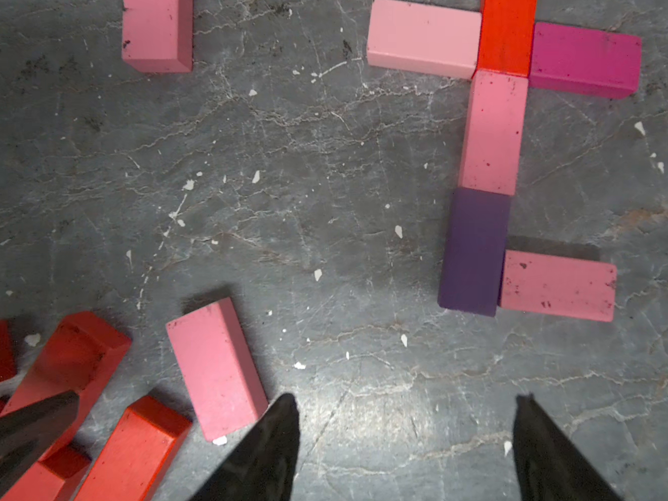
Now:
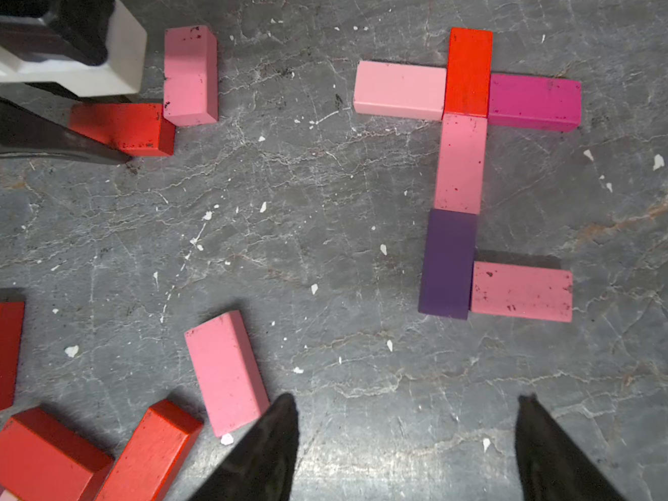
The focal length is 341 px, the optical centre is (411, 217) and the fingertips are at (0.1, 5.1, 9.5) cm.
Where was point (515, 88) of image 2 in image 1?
[563, 43]
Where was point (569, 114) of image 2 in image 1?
[625, 78]
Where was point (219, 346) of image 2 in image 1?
[208, 340]
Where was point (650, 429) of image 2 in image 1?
out of view
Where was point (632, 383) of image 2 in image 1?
out of view
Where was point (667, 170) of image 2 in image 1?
out of view
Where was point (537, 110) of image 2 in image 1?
[588, 71]
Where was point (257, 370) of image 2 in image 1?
[252, 367]
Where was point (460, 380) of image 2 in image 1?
[482, 379]
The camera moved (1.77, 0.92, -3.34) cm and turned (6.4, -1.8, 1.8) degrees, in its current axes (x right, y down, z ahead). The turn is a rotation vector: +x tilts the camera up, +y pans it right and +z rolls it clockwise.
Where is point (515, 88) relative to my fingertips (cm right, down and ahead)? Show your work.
Match in image 1: (563, 43)
Lens distortion: small
Corrected for the turn = (563, 43) rotated by (-6.4, 1.8, -1.8) degrees = (563, 82)
Shift in x = 563 - 515 = 48 px
Pixels from centre = 563 - 411 = 152 px
Depth = (focal length * move right - pixels from centre * move ahead) / shift = (341 * 1.77 - 152 * (-3.34)) / 48 = (603.57 - (-507.68)) / 48 = 1111.25 / 48 = 23.2 cm
Right of the camera: about 7.1 cm
Down from the camera: about -8.1 cm
Offset = (right, down, depth) - fingertips = (7.1, -8.1, 23.2) - (0.1, 5.1, 9.5) = (7.0, -13.2, 13.7) cm
Would closing now pinch that exact spot? no
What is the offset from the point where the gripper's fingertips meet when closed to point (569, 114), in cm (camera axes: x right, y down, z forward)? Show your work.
Match in image 1: (625, 78)
Lens distortion: small
Corrected for the turn = (625, 78) rotated by (-6.4, 1.8, -1.8) degrees = (628, 112)
Shift in x = 628 - 569 = 59 px
Pixels from centre = 628 - 411 = 217 px
Depth = (focal length * move right - pixels from centre * move ahead) / shift = (341 * 1.77 - 217 * (-3.34)) / 59 = (603.57 - (-724.78)) / 59 = 1328.35 / 59 = 22.5 cm
Right of the camera: about 10.5 cm
Down from the camera: about -6.3 cm
Offset = (right, down, depth) - fingertips = (10.5, -6.3, 22.5) - (0.1, 5.1, 9.5) = (10.4, -11.4, 13.0) cm
Would closing now pinch that exact spot? no
